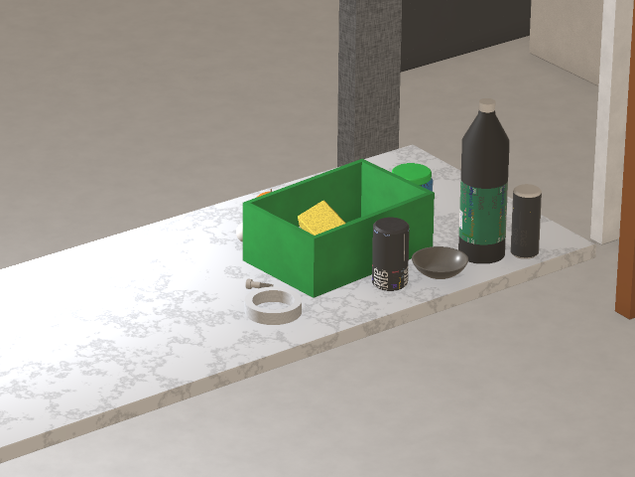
In this picture, how far from the camera is the bottle seen at <484, 188>?
Estimated at 5.24 metres.
Depth of the point at <510, 181> from the viewer?
7.39 metres.
Any idea how far the point at <423, 217> is from the bottle seen at <484, 188>?
Roughly 0.14 metres in a straight line.
How far back from the lens is the point at <460, 83>?
It's 7.97 metres away.
Could you work out the distance between the can seen at <526, 221> and the bowl seen at <440, 261>?
Roughly 0.18 metres in a straight line.
